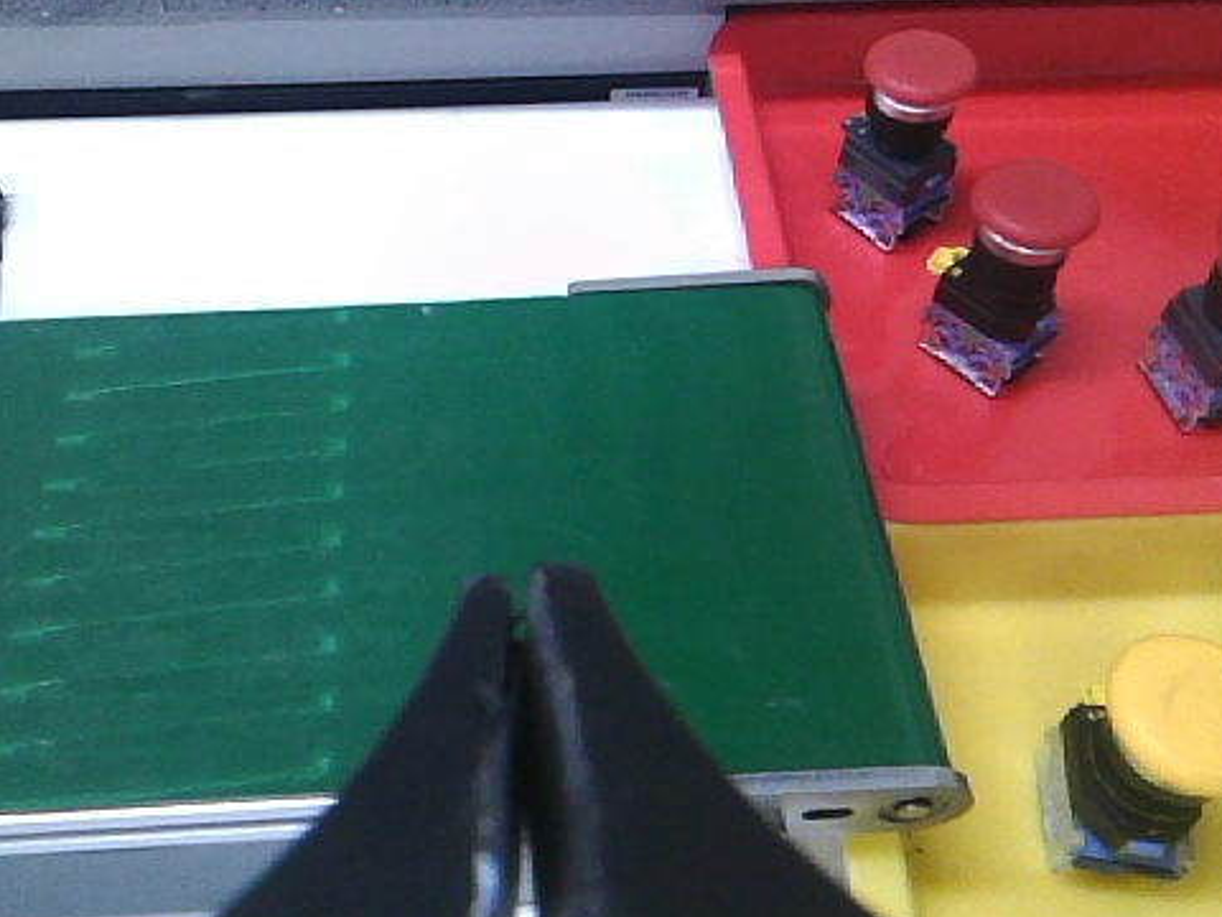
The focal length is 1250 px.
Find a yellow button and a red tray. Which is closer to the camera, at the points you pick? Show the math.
Yellow button: at (1197, 719), depth ≈ 28.1 cm
Red tray: at (1185, 108), depth ≈ 52.5 cm
Depths: 28.1 < 52.5
Answer: yellow button
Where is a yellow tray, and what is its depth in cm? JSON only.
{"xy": [1027, 610], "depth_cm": 38.0}
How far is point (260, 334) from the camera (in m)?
0.368
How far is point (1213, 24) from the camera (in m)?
0.506
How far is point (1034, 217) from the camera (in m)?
0.381
